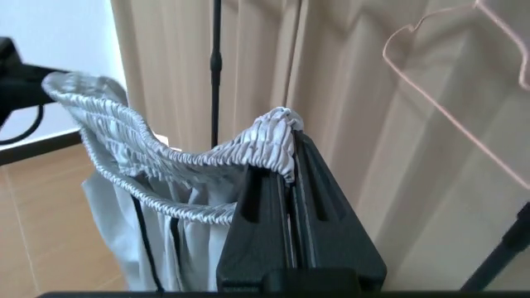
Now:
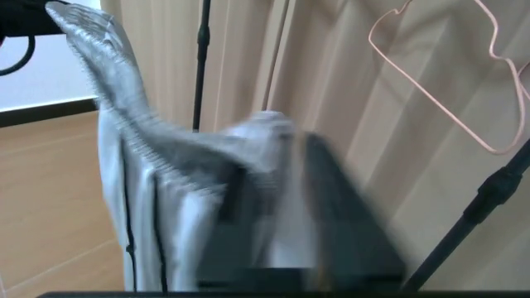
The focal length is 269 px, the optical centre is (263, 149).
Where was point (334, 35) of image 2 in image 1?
[346, 52]
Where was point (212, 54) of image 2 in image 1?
[225, 75]
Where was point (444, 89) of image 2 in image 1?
[469, 102]
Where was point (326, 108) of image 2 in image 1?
[344, 125]
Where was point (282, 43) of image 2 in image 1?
[294, 63]
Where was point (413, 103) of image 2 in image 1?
[436, 118]
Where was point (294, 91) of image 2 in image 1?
[310, 108]
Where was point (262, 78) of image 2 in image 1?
[276, 97]
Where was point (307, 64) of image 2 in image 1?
[321, 80]
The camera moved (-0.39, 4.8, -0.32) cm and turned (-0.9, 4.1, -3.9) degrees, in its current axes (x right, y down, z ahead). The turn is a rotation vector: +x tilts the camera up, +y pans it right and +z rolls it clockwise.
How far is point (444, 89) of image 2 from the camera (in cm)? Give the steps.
Same point in image 1: (469, 102)
Lens distortion: small
Without the rotation = (469, 102) rotated by (0.9, -4.1, 3.9) degrees = (443, 113)
Disparity in y = 113 - 89 = 24 px
Pixels from centre = 113 - 149 = -36 px
Depth = (focal length * move down - pixels from centre * move ahead) / disparity = (269 * 4.8 - (-36) * (-0.32)) / 24 = (1291.2 - 11.52) / 24 = 1279.68 / 24 = 53.3 cm
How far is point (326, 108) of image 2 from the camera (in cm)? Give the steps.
Same point in image 1: (344, 125)
Lens distortion: small
Without the rotation = (344, 125) rotated by (0.9, -4.1, 3.9) degrees = (325, 126)
Disparity in y = 126 - 108 = 18 px
Pixels from centre = 126 - 149 = -23 px
Depth = (focal length * move down - pixels from centre * move ahead) / disparity = (269 * 4.8 - (-23) * (-0.32)) / 18 = (1291.2 - 7.36) / 18 = 1283.84 / 18 = 71.3 cm
